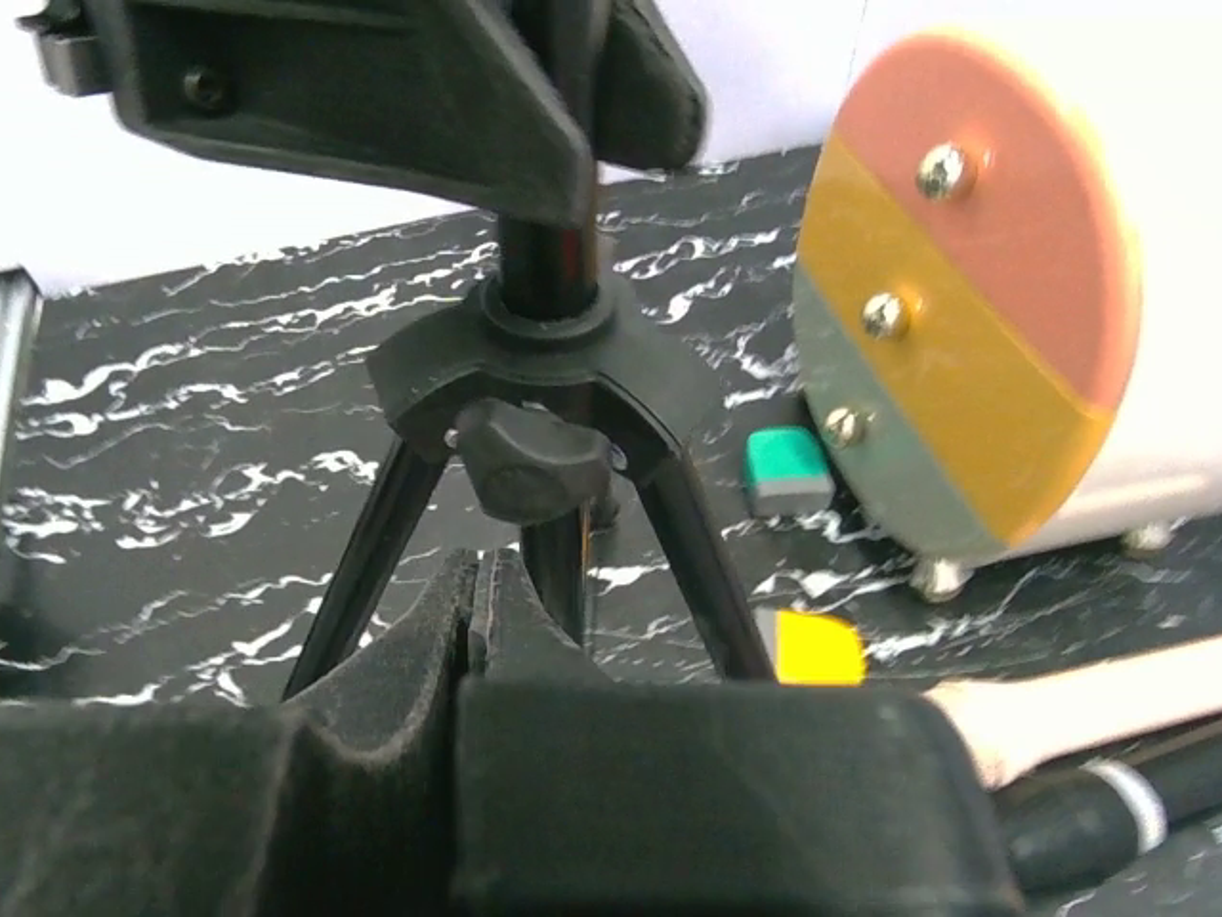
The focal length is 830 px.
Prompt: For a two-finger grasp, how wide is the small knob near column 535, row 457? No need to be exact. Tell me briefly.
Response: Around 0.03 meters across.

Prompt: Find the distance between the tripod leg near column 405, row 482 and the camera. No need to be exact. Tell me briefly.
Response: Somewhere near 0.18 meters.

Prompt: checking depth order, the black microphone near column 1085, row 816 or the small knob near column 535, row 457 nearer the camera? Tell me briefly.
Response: The small knob sits closer.

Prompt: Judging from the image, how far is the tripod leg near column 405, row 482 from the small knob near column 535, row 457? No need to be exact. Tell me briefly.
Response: Roughly 0.05 meters in a straight line.

